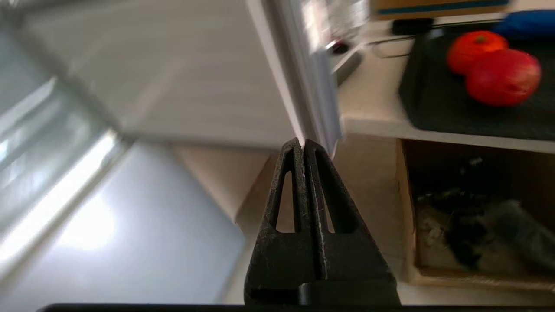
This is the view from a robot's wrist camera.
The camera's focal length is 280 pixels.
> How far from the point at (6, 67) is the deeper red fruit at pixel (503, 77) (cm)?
91.0
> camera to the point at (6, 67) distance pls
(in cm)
57.8
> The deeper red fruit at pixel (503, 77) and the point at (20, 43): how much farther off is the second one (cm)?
18.2
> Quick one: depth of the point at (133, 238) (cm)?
79.8
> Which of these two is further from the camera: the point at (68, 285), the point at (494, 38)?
point at (68, 285)
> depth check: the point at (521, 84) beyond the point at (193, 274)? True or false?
false
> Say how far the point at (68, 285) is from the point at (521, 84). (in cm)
97.4
